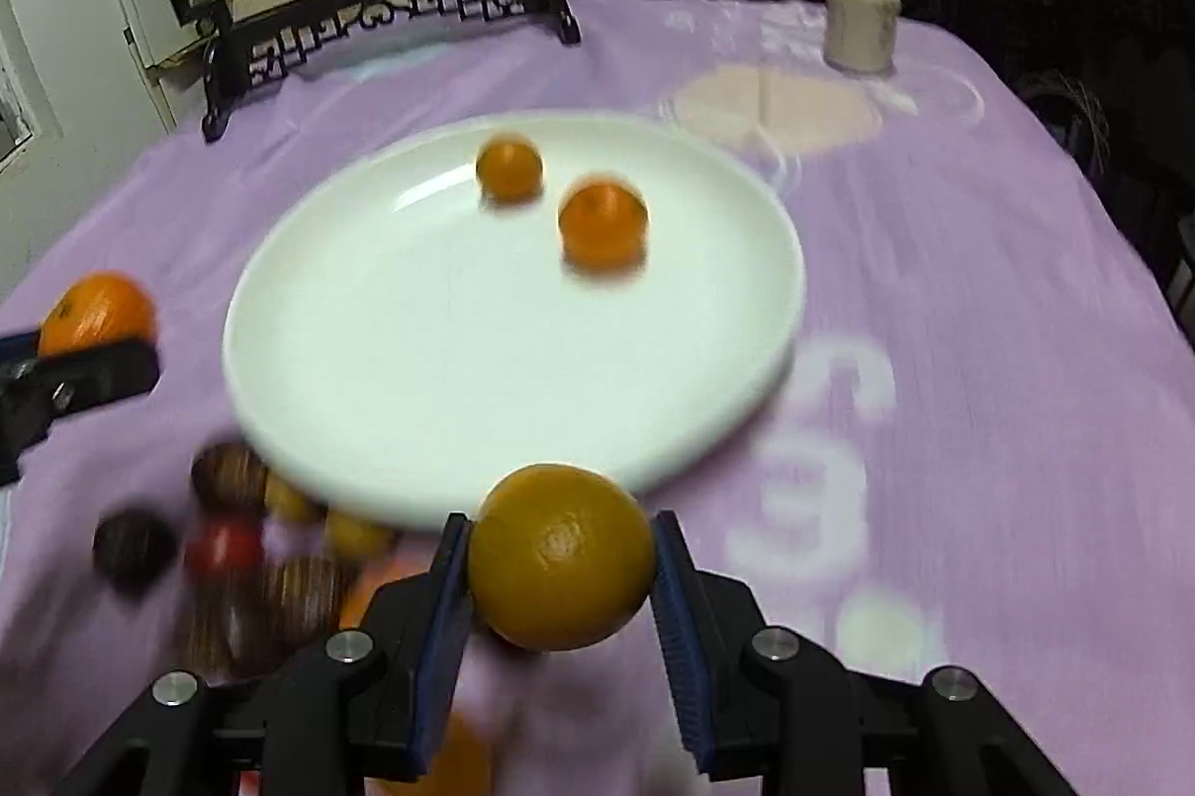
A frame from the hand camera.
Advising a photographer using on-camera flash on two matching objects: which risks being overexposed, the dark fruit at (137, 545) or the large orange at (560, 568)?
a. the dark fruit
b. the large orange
b

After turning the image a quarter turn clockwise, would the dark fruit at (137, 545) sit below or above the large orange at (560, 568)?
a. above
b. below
a

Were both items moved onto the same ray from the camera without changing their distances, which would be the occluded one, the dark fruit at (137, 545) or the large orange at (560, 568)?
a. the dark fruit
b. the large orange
a

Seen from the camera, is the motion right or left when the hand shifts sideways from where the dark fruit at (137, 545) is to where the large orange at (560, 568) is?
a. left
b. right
b

